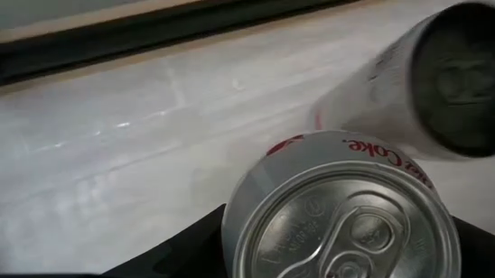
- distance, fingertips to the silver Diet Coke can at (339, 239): 37 mm
